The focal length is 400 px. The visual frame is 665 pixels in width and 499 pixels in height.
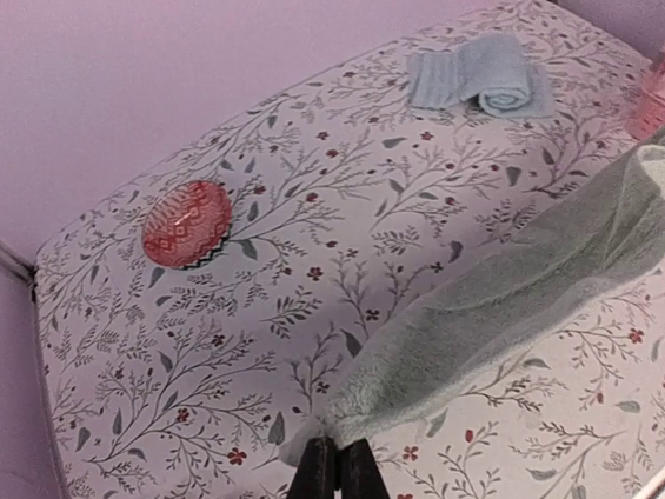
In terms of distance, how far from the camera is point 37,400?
17.44 inches

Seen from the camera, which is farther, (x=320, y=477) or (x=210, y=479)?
(x=210, y=479)

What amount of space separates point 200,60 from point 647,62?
0.75 metres

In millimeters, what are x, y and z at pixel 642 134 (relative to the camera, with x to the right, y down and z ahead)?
(423, -158, 420)

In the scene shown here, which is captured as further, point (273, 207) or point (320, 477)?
point (273, 207)

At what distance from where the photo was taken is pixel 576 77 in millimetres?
515

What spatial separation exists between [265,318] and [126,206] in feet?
1.02

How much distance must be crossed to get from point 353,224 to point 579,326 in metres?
0.27

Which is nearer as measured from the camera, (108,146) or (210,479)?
(210,479)

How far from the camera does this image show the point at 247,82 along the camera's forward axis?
57.4 centimetres

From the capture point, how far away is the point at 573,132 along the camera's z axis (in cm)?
45.9

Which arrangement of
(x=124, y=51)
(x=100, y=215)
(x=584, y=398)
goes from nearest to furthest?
(x=584, y=398) → (x=124, y=51) → (x=100, y=215)

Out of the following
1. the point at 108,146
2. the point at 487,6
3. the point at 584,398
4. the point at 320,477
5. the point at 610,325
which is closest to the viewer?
the point at 320,477

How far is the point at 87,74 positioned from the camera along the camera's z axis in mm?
432

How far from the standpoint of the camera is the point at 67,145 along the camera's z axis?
0.48 meters

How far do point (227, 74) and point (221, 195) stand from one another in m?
0.22

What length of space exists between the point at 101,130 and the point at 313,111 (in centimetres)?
31.6

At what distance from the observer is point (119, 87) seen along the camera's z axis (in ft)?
1.55

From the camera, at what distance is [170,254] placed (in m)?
0.46

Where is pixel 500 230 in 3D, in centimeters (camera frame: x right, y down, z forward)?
(18.4, -2.1, 41.2)

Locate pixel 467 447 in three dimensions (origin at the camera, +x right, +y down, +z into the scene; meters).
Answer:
(0.118, 0.174, 0.309)

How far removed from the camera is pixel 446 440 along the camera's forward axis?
31.7cm

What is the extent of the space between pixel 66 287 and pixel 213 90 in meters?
0.37
